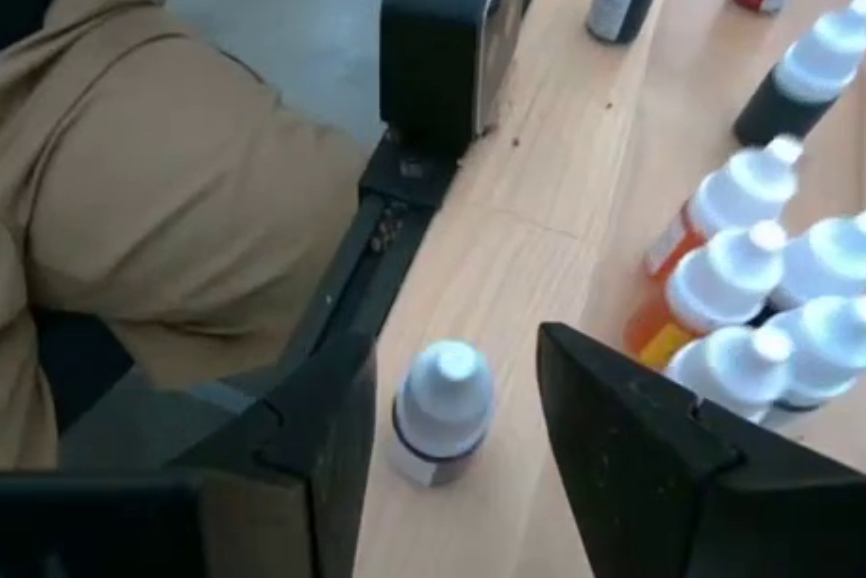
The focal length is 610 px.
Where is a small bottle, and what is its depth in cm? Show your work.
Pixel: (814, 74)
Opposite edges: (787, 53), (839, 97)
Apparent span = sqrt((839 - 787)^2 + (97 - 53)^2) = 68 px
True span ≈ 1.8 cm
Distance from the camera = focal length * true span / apparent span = 610 * 1.8 / 68 = 16.1 cm
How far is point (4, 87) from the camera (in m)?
0.404
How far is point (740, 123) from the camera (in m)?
0.186
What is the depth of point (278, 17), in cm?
135.1
